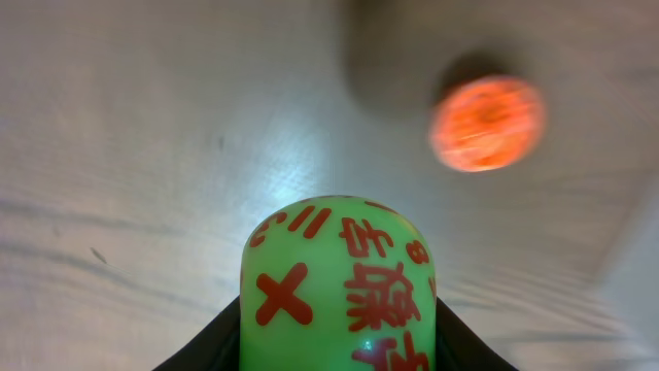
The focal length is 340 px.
(1) If a person described the orange toy as being to the left of the green ball here, did they get it right?
(A) yes (B) no
Solution: (B)
(2) If someone said the green ball is to the right of the orange toy in this photo, would they be right?
(A) no (B) yes
Solution: (A)
(3) With pixel rows counted downward from the top edge, which has the smaller row number, the green ball or the orange toy?
(A) the green ball (B) the orange toy
Solution: (B)
(4) A robot reported the orange toy as the less distant object compared with the green ball. Was that report accurate?
(A) no (B) yes
Solution: (A)
